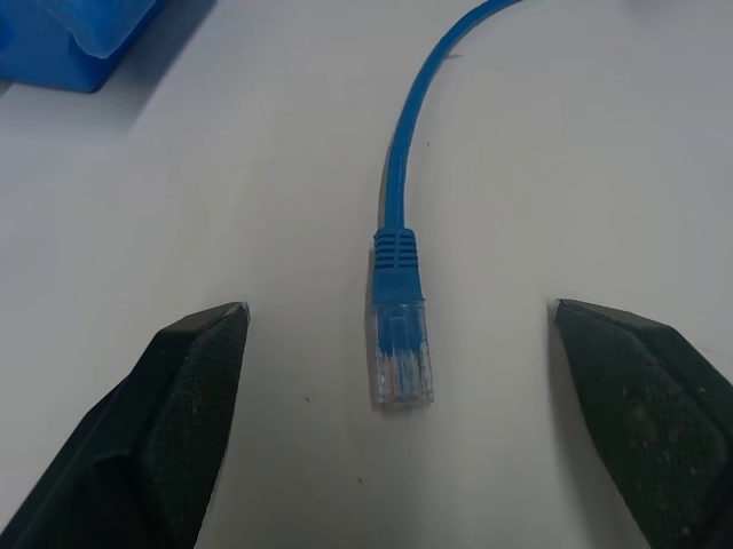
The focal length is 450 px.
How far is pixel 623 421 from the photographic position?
0.073 meters

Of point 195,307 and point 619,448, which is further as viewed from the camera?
point 195,307

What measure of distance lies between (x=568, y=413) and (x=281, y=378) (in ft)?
0.206

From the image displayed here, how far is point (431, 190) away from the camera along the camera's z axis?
0.125m

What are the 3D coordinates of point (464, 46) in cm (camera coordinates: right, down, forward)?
(3.4, -8.0, 15.6)

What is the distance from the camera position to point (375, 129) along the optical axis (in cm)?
13.5

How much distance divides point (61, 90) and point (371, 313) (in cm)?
13.4

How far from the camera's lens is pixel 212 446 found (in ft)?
0.252

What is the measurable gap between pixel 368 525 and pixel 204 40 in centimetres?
16.7

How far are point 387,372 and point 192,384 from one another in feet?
0.127

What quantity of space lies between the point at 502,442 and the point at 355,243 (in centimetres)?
5.8

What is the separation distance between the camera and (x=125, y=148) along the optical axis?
5.43 inches

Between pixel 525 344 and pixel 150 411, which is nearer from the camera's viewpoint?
pixel 150 411

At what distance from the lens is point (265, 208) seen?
4.85 inches

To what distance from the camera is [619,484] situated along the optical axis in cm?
7.4

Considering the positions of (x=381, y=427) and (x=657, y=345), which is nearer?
(x=657, y=345)

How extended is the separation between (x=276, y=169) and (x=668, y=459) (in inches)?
4.37

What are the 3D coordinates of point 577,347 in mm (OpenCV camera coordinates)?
(42, 14, 89)

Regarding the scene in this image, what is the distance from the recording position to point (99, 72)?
14.6cm

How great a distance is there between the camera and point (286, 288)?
0.111 meters

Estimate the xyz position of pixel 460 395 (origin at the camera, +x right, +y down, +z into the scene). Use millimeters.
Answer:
(20, 26, 98)
